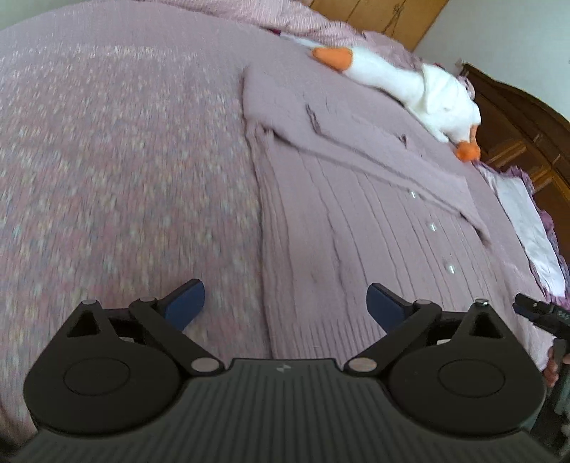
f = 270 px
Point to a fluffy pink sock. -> Not found.
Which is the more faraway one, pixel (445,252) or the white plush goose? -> white plush goose
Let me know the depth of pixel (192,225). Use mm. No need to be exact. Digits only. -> 164
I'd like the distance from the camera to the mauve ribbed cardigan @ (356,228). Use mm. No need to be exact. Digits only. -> 230
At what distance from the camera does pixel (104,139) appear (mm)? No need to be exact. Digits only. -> 166
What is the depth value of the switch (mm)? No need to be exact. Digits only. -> No switch in this image.
